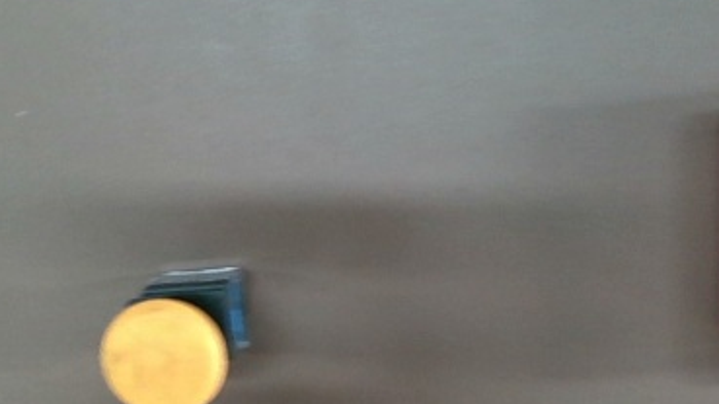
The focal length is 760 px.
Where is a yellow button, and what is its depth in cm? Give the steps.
Pixel: (164, 350)
Endpoints: (100, 358), (227, 358)
Apparent span = 227 − 100 = 127 px
Real span ≈ 4.1 cm
Depth = focal length × real span ÷ apparent span = 760 × 4.1 ÷ 127 = 24.5 cm
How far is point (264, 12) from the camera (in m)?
0.290
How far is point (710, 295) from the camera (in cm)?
30.5
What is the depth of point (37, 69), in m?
0.299
